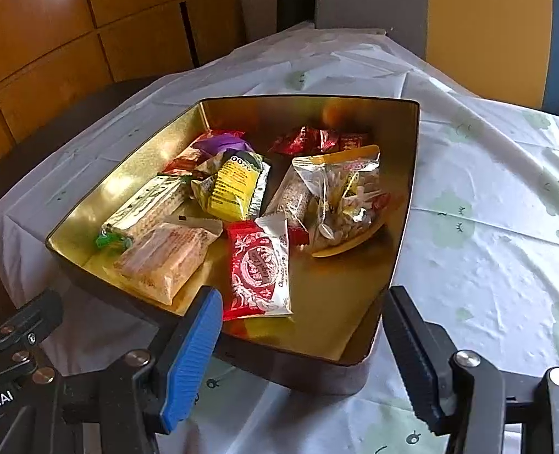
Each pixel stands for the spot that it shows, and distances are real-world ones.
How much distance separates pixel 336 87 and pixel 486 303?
38.6 cm

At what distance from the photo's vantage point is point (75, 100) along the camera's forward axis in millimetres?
823

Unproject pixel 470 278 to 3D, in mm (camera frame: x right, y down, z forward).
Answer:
(135, 39, 212)

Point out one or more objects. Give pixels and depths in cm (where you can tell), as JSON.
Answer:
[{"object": "striped chair", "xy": [484, 5], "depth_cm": 64.8}, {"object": "red packet", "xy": [259, 268], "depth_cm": 22.3}, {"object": "tin", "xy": [404, 197]}]

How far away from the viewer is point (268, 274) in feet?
0.718

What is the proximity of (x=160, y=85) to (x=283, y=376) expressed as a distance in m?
0.691

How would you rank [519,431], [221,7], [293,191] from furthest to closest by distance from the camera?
[221,7] → [293,191] → [519,431]

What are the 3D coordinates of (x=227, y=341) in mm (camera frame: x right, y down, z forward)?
(-27, 60, 167)

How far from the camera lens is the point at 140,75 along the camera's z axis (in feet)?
3.308

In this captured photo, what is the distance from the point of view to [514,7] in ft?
1.966

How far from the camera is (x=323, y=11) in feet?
3.008

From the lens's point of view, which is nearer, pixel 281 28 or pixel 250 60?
pixel 250 60

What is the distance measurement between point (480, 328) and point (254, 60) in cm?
68.7

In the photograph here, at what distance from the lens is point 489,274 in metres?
0.211

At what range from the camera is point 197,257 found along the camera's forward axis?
0.830 ft

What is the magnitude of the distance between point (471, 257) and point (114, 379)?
0.792 feet

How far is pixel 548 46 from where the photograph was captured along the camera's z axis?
0.598 metres
